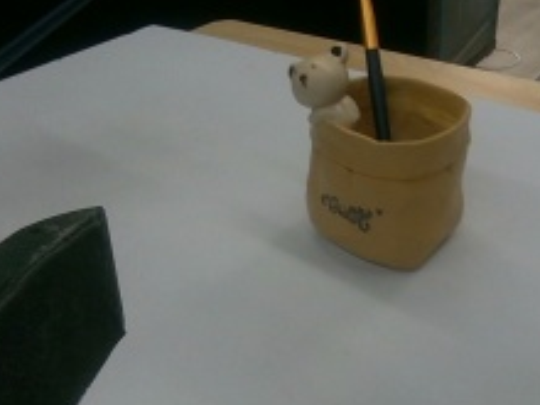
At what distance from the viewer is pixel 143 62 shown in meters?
0.576

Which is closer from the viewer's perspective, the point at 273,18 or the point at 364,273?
the point at 364,273

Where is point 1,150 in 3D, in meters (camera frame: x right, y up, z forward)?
(-0.206, 0.039, 0.449)

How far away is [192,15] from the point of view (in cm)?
150.7

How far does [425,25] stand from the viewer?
154.4cm

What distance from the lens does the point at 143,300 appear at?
28.6 cm

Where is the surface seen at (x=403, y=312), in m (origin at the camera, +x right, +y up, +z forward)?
(0.064, -0.053, 0.248)

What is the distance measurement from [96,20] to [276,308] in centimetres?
121.9

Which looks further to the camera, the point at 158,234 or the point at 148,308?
the point at 158,234

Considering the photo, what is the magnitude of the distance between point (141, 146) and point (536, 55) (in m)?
2.183

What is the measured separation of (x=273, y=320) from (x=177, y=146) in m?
0.202

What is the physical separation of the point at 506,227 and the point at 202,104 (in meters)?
0.284

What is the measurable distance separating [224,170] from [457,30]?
1.656 meters

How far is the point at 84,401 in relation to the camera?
9.41 inches

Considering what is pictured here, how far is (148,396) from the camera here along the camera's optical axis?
0.235 meters

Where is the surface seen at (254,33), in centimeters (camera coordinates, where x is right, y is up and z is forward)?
(-1.7, 20.7, 67.8)

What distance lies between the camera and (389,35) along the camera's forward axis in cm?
153.4

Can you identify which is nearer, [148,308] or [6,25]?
[148,308]

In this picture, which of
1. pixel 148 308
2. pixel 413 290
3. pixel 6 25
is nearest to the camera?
pixel 413 290

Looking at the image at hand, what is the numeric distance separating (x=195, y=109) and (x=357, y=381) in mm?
307

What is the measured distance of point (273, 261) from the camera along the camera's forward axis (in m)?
0.295

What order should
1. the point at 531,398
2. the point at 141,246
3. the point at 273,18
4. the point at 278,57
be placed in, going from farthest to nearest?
the point at 273,18 → the point at 278,57 → the point at 141,246 → the point at 531,398

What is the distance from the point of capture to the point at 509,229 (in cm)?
28.6
